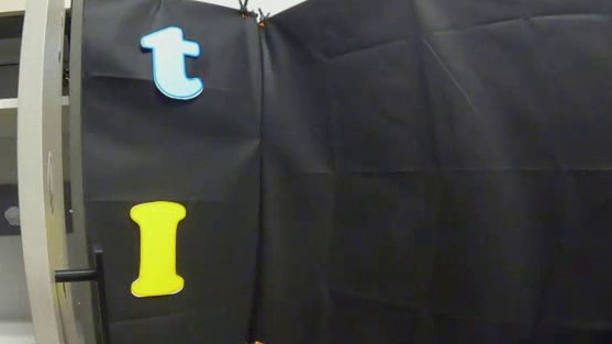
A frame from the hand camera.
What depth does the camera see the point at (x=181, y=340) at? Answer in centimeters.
82.3
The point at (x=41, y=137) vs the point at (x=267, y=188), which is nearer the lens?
point at (x=41, y=137)
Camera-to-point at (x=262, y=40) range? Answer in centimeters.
104.3
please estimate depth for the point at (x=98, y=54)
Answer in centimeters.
68.1
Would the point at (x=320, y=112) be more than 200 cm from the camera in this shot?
No
